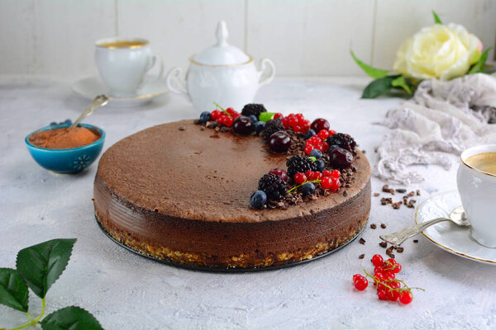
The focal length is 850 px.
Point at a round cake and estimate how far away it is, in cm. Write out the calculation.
Pixel: (213, 200)
Edges: (94, 182), (364, 222)
Apparent size = √((364 − 94)² + (222 − 182)²) = 273 px
Physical size ≈ 24.3 cm
Distance = focal length × physical size / apparent size = 850 × 24.3 / 273 = 75.7 cm
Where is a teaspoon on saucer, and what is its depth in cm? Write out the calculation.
Pixel: (421, 227)
Edges: (383, 240), (465, 215)
Apparent size = √((465 − 383)² + (240 − 215)²) = 86 px
Physical size ≈ 7.6 cm
Distance = focal length × physical size / apparent size = 850 × 7.6 / 86 = 75.1 cm
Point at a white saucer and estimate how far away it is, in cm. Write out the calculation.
Pixel: (102, 88)
Edges: (73, 89), (167, 92)
Apparent size = √((167 − 73)² + (92 − 89)²) = 94 px
Physical size ≈ 13.1 cm
Distance = focal length × physical size / apparent size = 850 × 13.1 / 94 = 118.5 cm
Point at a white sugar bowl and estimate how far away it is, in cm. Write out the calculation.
Pixel: (221, 76)
Edges: (167, 84), (274, 68)
Apparent size = √((274 − 167)² + (84 − 68)²) = 108 px
Physical size ≈ 13.6 cm
Distance = focal length × physical size / apparent size = 850 × 13.6 / 108 = 107.0 cm
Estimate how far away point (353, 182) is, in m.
0.789
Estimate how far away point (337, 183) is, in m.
0.768
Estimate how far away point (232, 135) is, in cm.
90.8
